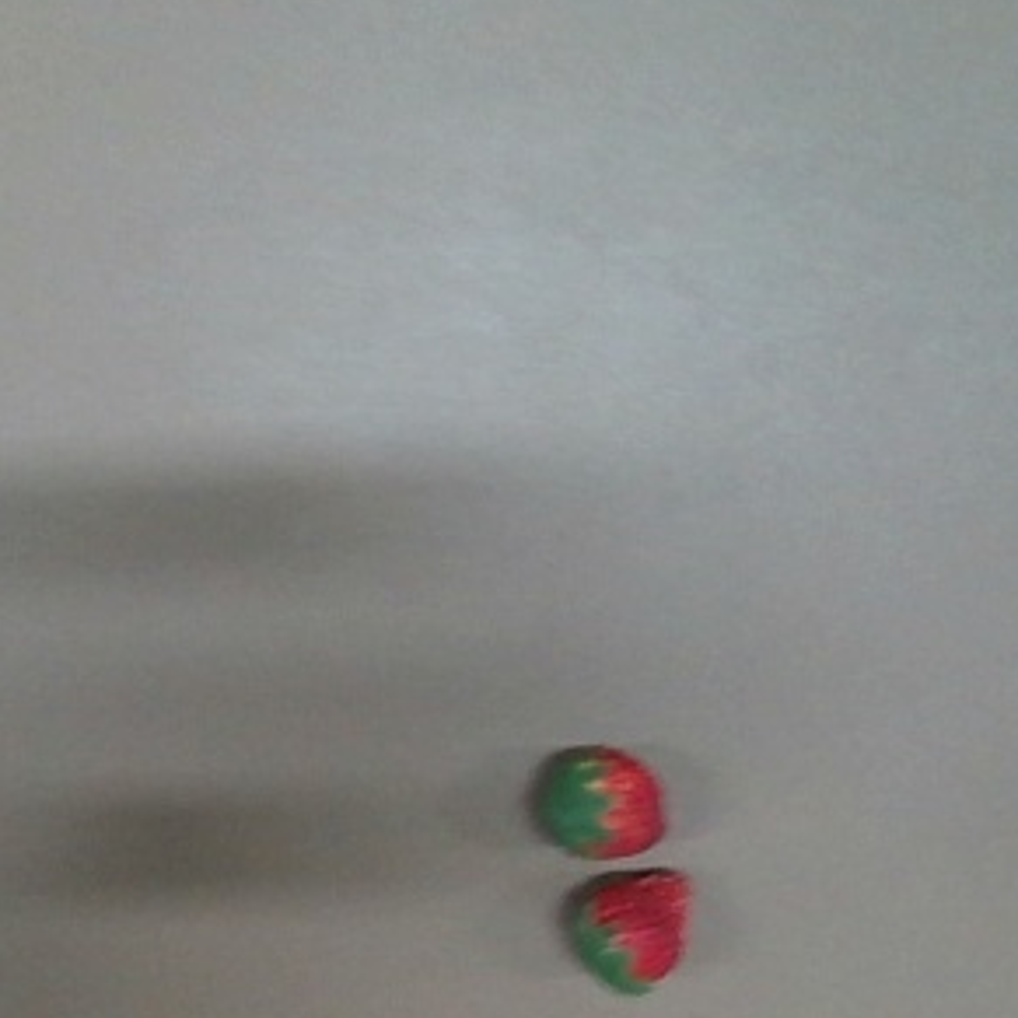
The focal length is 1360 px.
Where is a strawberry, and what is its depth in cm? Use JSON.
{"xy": [627, 914], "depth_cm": 38.5}
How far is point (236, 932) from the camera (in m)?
0.407
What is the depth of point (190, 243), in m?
0.366
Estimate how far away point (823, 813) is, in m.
0.392
